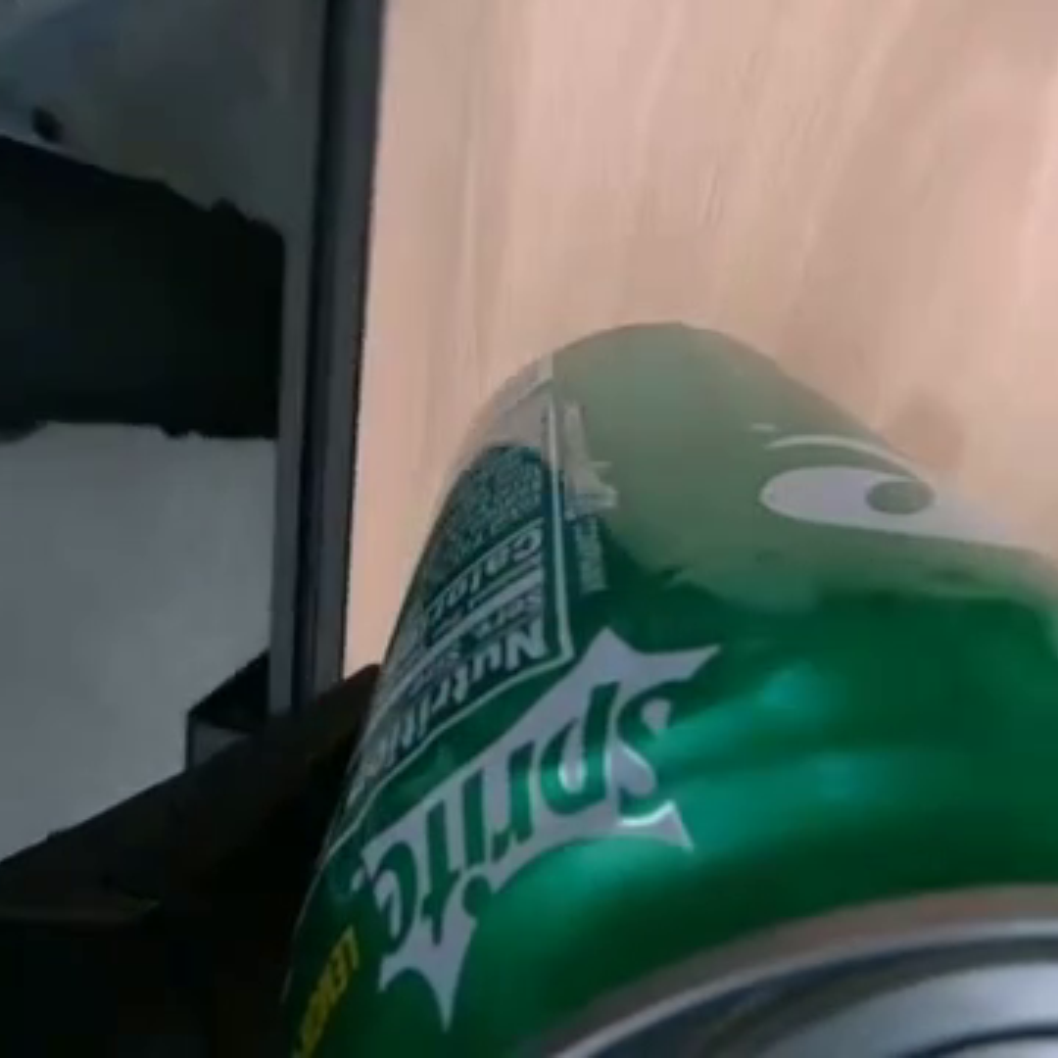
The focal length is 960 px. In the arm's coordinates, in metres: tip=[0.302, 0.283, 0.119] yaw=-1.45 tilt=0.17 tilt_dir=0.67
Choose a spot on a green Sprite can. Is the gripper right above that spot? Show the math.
Green Sprite can: at (812, 768)
Where the gripper would land: (717, 546)
Error right in the picture ≈ 0.005 m
Error up in the picture ≈ 0.019 m (measured in the arm's xy plane; from this camera angle, the point appears below the landing spot)
Picture right, in the arm's axes = (cos(yaw), sin(yaw)) = (cos(-1.45), sin(-1.45)) = (0.121, -0.993)
Picture up, in the arm's axes = (-sin(yaw), cos(yaw)) = (0.993, 0.121)
Move = error right × picture right + error up × picture up = 0.005 × (0.121, -0.993) + 0.019 × (0.993, 0.121) = (0.019, -0.003) m
Goal = tip + move = (0.302, 0.283) + (0.019, -0.003) = (0.321, 0.280) m
Length of the move = √(0.019² + (-0.003)²) = 0.019 m
Lined up (within 0.02 m)? 0.019 < 0.02, so yes
